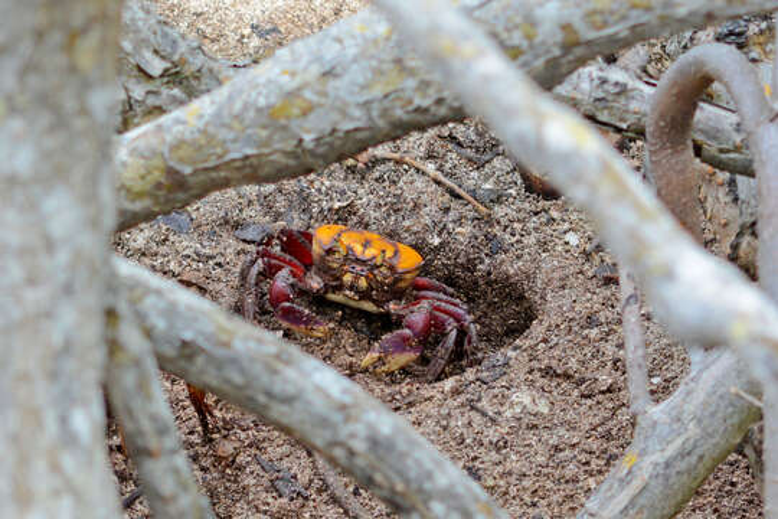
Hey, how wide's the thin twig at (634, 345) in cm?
1.0 centimeters
